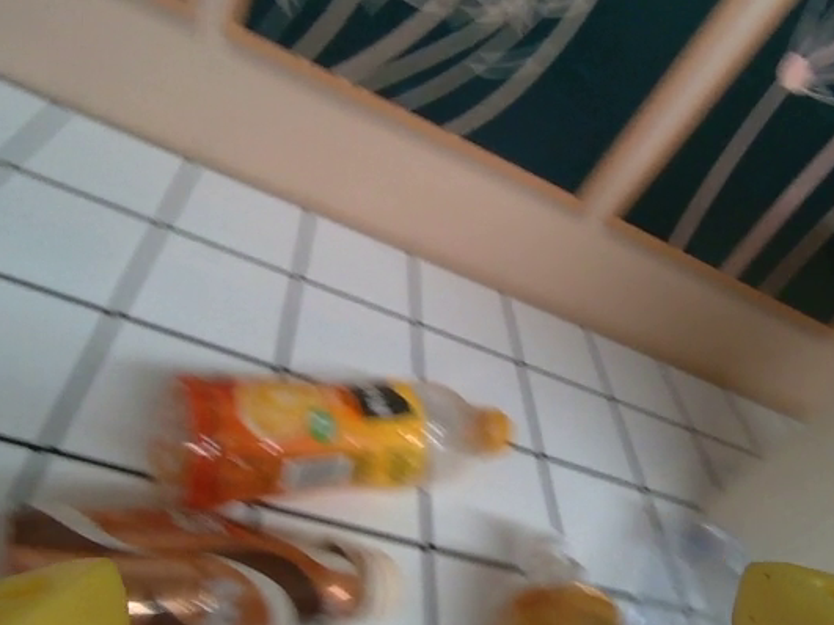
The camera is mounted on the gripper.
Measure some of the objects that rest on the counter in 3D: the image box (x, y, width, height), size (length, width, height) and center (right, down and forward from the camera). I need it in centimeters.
1. orange juice bottle: [151, 375, 359, 134], [20.0, 4.9, 6.2], [-3.1, 7.2, 32.7] cm

